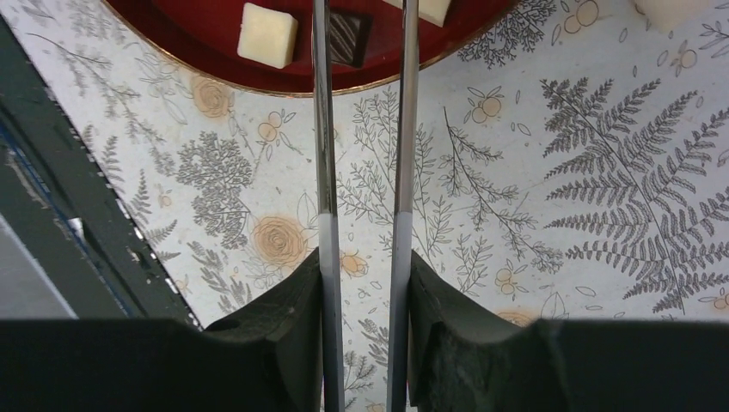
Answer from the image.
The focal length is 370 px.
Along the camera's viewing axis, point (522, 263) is 23 centimeters out.
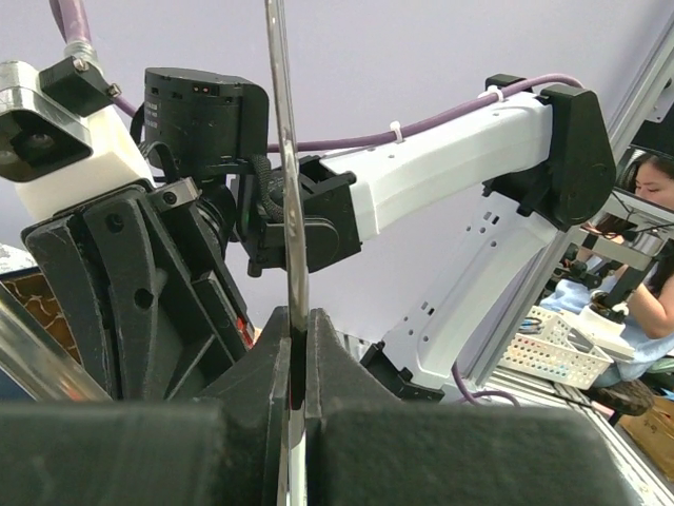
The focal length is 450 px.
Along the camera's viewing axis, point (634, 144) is 82 centimeters out.
